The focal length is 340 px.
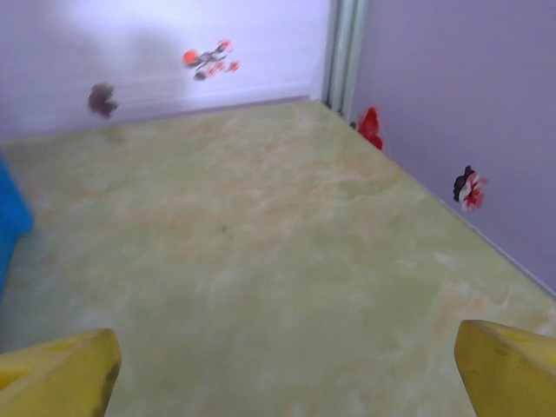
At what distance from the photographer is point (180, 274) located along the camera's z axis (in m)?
0.229

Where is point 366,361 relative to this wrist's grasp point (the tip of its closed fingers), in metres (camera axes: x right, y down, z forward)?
(0.046, 0.048, 0.093)

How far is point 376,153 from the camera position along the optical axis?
1.194 feet

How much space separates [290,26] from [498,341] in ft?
1.460

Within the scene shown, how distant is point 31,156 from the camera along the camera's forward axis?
0.343 m

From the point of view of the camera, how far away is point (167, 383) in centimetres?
17.4

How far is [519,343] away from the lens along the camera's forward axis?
0.074 m

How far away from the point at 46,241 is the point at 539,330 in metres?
0.339

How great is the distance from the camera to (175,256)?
0.792 feet

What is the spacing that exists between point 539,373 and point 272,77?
455 mm

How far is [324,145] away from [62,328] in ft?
0.940

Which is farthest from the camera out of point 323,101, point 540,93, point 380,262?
point 323,101

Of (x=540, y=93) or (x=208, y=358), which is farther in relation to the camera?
(x=540, y=93)

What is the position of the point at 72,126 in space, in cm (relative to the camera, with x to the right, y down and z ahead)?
(-25.2, -10.0, 40.6)

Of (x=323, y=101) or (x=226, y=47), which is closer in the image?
(x=226, y=47)

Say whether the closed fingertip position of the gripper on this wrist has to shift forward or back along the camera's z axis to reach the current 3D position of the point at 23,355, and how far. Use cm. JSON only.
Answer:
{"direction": "back", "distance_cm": 1.8}

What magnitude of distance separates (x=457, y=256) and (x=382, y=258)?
5.6 cm

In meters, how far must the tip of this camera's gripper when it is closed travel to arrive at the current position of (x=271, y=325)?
0.114

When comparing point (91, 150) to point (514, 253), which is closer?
point (514, 253)

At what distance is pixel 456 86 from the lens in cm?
33.2

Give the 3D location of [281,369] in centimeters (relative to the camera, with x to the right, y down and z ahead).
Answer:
(0.1, 8.6, 18.1)

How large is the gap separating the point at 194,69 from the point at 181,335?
13.29 inches

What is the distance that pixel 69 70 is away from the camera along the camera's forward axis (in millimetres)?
371

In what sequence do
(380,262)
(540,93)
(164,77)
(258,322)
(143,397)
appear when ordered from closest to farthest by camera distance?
(143,397) < (258,322) < (380,262) < (540,93) < (164,77)

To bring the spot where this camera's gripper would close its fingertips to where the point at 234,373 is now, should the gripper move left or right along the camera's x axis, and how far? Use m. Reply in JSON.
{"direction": "left", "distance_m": 0.026}

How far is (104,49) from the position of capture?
0.372 m

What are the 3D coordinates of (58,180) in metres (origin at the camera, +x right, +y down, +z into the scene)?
(-0.206, -0.027, 0.311)
